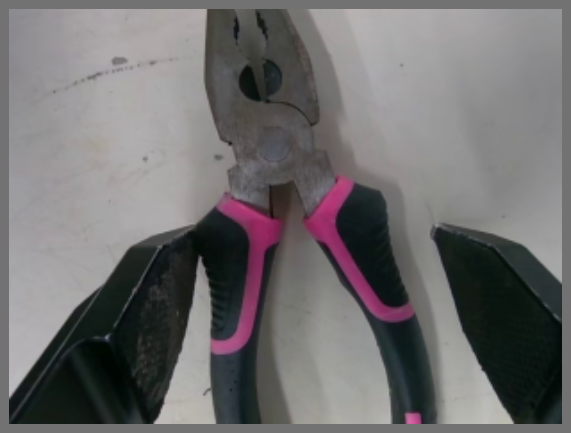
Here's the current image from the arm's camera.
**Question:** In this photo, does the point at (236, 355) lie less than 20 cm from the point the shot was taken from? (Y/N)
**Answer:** Y

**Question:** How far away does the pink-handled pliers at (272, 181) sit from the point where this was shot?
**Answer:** 9 cm

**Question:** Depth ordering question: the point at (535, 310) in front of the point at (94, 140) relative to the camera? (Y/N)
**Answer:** Y

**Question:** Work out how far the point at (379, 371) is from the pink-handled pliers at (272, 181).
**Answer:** 7 cm

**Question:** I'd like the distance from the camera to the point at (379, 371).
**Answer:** 11 cm

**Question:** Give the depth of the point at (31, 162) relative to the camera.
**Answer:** 10 cm

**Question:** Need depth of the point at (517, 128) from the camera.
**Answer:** 10 cm

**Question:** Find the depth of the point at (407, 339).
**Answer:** 10 cm

